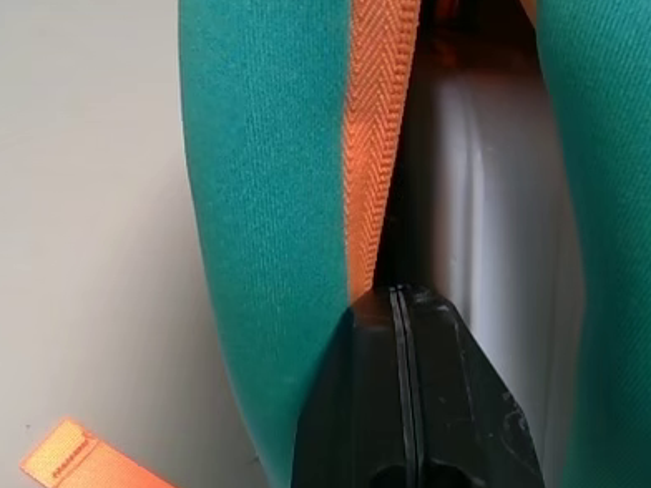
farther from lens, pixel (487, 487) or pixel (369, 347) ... pixel (369, 347)
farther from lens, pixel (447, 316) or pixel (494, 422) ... pixel (447, 316)
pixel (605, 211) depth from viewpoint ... 9.4 centimeters
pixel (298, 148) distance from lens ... 9.5 centimeters
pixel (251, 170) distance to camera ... 9.6 centimeters
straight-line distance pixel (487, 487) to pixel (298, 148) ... 5.2 centimeters
